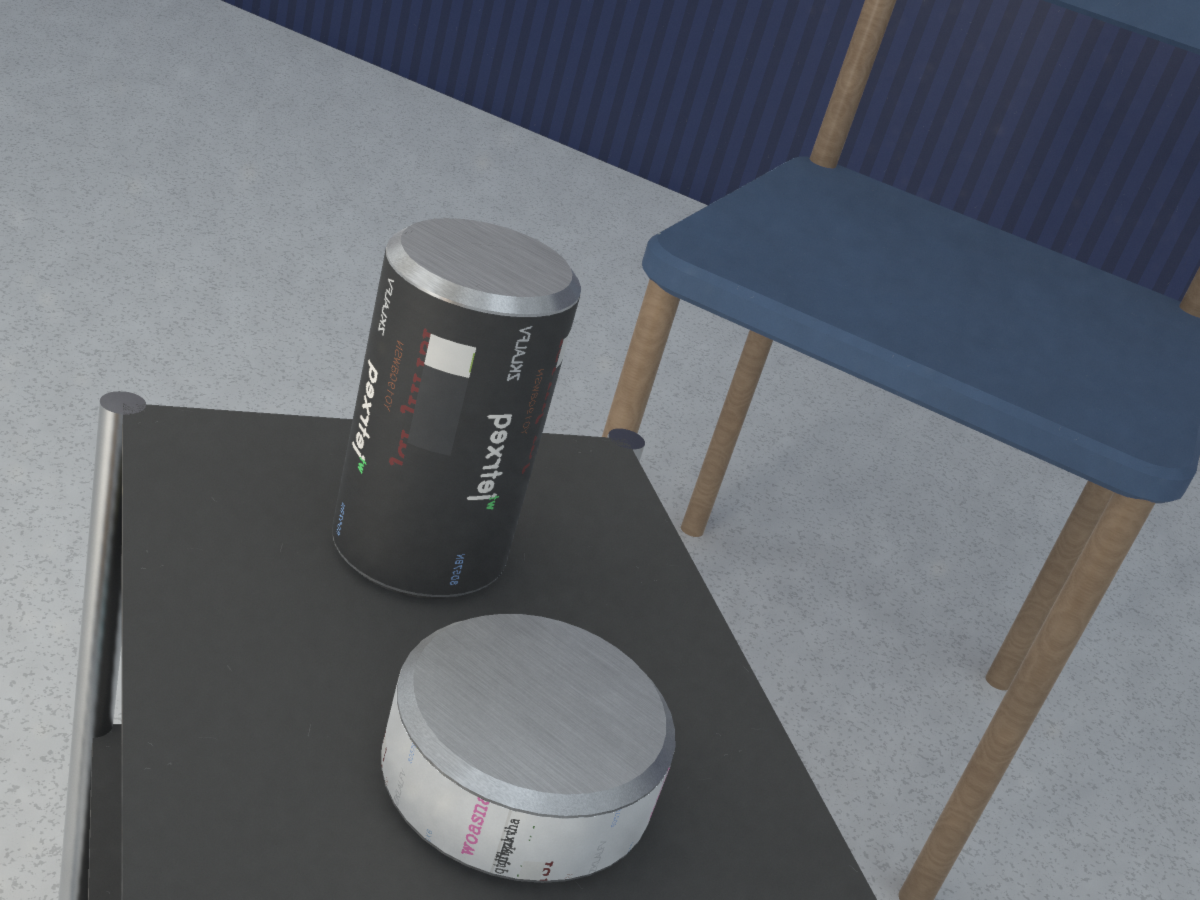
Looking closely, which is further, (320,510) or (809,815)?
(320,510)

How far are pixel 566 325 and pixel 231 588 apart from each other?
0.15 meters

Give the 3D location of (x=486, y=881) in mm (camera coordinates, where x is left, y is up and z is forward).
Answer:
(32, -122, 381)

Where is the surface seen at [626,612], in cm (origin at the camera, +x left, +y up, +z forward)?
(-1.0, -6.1, 50.7)

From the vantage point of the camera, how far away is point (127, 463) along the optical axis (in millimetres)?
505

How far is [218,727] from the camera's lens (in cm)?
40.5

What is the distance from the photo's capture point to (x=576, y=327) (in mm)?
1976

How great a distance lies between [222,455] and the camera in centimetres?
52.6

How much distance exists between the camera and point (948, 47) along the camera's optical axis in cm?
230.0

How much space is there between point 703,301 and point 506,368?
610 millimetres

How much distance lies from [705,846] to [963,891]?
871mm

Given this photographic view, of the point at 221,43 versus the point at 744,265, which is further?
the point at 221,43

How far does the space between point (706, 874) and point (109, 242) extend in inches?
64.23

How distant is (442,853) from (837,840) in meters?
0.13

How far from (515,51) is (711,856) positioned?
243.1 centimetres

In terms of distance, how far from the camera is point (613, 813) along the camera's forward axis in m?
0.38

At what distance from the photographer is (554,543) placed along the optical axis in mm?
533

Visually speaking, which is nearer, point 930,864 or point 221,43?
point 930,864

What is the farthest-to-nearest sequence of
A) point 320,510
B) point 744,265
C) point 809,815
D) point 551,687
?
point 744,265 → point 320,510 → point 809,815 → point 551,687

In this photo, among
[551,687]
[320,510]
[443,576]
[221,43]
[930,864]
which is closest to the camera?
[551,687]

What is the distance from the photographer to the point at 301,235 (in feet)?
6.57

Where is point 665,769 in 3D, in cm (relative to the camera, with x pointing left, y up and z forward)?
(-1.9, -9.3, 39.3)

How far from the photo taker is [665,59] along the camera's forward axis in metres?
2.53
